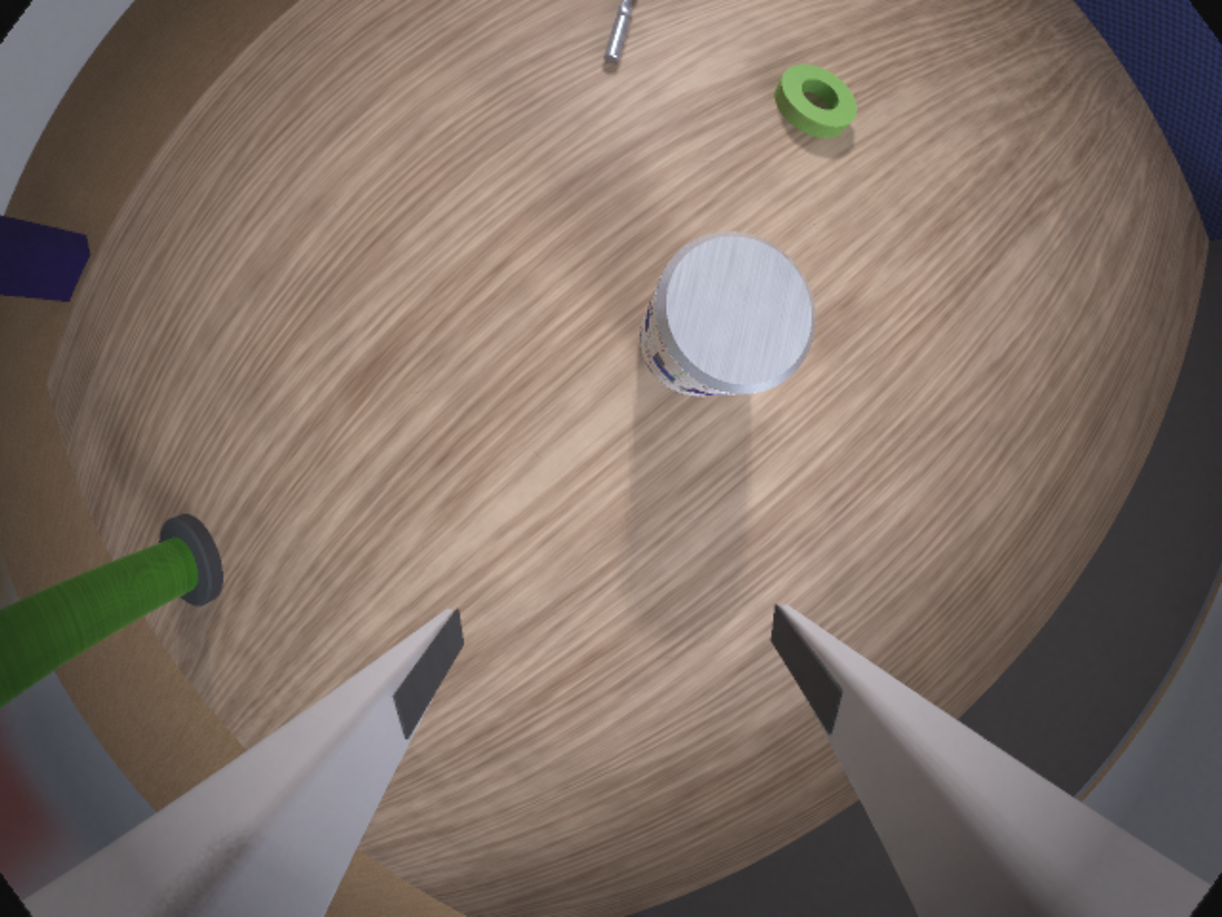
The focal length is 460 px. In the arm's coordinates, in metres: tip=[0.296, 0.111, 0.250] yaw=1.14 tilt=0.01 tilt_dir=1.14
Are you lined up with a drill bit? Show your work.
Drill bit: pixel (619, 33)
Going straight down, the gripper lands at: (612, 477)
Offset right in the image ≈ 0.010 m
Offset up in the image ≈ 0.346 m
Image right, in the arm's axes = (cos(yaw), sin(yaw)) = (cos(1.14), sin(1.14)) = (0.418, 0.909)
Image up, in the arm's axes = (-sin(yaw), cos(yaw)) = (-0.909, 0.418)
Move = offset right × image right + offset up × image up = 0.010 × (0.418, 0.909) + 0.346 × (-0.909, 0.418) = (-0.310, 0.154) m
Goal = tip + move = (0.296, 0.111) + (-0.310, 0.154) = (-0.014, 0.265) m
Length of the move = √((-0.310)² + 0.154²) = 0.346 m
Lined up (within 0.02 m)? 0.346 ≥ 0.02, so no
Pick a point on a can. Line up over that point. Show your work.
Can: pixel (728, 318)
Going straight down, the gripper lands at: (612, 477)
Offset right in the image ≈ 0.049 m
Offset up in the image ≈ 0.087 m
Image right, in the arm's axes = (cos(yaw), sin(yaw)) = (cos(1.14), sin(1.14)) = (0.418, 0.909)
Image up, in the arm's axes = (-sin(yaw), cos(yaw)) = (-0.909, 0.418)
Move = offset right × image right + offset up × image up = 0.049 × (0.418, 0.909) + 0.087 × (-0.909, 0.418) = (-0.059, 0.081) m
Goal = tip + move = (0.296, 0.111) + (-0.059, 0.081) = (0.237, 0.192) m
Length of the move = √((-0.059)² + 0.081²) = 0.100 m
Already lined up (within 0.02 m)? 0.100 ≥ 0.02, so no
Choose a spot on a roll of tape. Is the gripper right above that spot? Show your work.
Roll of tape: pixel (821, 88)
Going straight down, the gripper lands at: (612, 477)
Offset right in the image ≈ 0.172 m
Offset up in the image ≈ 0.309 m
Image right, in the arm's axes = (cos(yaw), sin(yaw)) = (cos(1.14), sin(1.14)) = (0.418, 0.909)
Image up, in the arm's axes = (-sin(yaw), cos(yaw)) = (-0.909, 0.418)
Move = offset right × image right + offset up × image up = 0.172 × (0.418, 0.909) + 0.309 × (-0.909, 0.418) = (-0.209, 0.286) m
Goal = tip + move = (0.296, 0.111) + (-0.209, 0.286) = (0.087, 0.397) m
Length of the move = √((-0.209)² + 0.286²) = 0.354 m
Lined up (within 0.02 m)? 0.354 ≥ 0.02, so no
